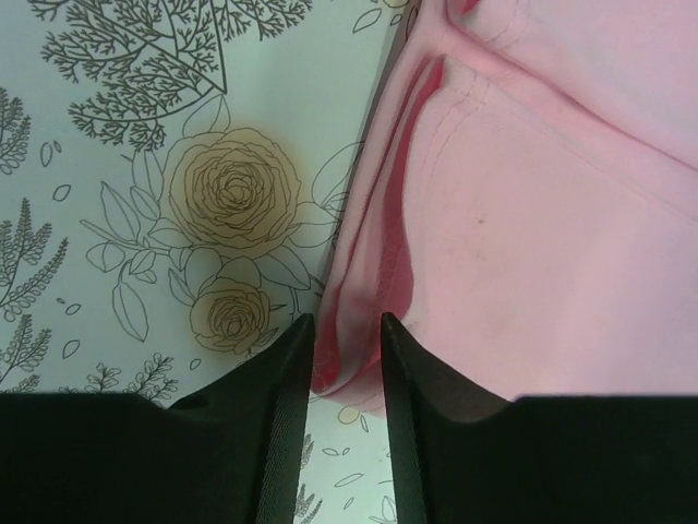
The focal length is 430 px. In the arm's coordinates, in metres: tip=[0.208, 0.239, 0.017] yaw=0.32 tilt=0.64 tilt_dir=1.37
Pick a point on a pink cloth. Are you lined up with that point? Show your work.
Pink cloth: pixel (521, 215)
Going straight down, the gripper lands at: (344, 320)
Gap right in the image ≈ 0.075 m
Gap up in the image ≈ 0.031 m
Image right, in the arm's axes = (cos(yaw), sin(yaw)) = (cos(0.32), sin(0.32)) = (0.949, 0.315)
Image up, in the arm's axes = (-sin(yaw), cos(yaw)) = (-0.315, 0.949)
Move = gap right × image right + gap up × image up = 0.075 × (0.949, 0.315) + 0.031 × (-0.315, 0.949) = (0.061, 0.053) m
New position = tip + move = (0.208, 0.239) + (0.061, 0.053) = (0.269, 0.292) m
Distance to move = √(0.061² + 0.053²) = 0.081 m
Lined up (within 0.02 m)? 0.081 ≥ 0.02, so no
